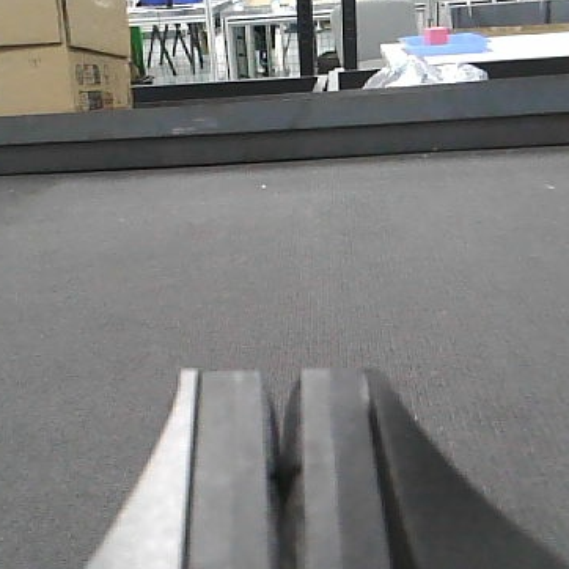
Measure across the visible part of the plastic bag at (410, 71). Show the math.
Real size ≈ 20.7 cm
Edges: (375, 74), (474, 66)
Size in the image = sqrt((474 - 375)^2 + (74 - 66)^2) = 99 px
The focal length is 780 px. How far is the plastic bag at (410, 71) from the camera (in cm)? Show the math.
Distance = focal length * real size / size in the image = 780 * 20.7 / 99 = 163.1 cm
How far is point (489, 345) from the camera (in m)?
0.484
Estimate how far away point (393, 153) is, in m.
0.945
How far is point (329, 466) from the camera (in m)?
0.090
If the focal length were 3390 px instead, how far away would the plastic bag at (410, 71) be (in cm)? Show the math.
Distance = focal length * real size / size in the image = 3390 * 20.7 / 99 = 708.8 cm
